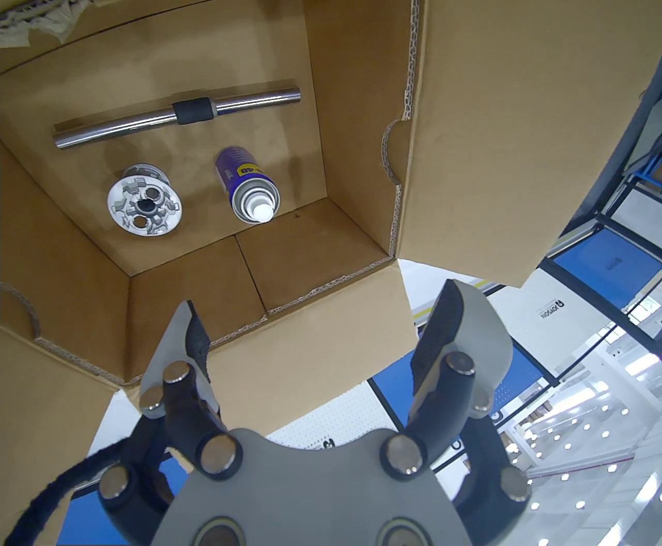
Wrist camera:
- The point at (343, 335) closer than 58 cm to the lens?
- yes
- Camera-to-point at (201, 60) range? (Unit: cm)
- 21.1 cm
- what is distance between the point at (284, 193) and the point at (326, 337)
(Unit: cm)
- 19.5 cm
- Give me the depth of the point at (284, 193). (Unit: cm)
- 33.4 cm
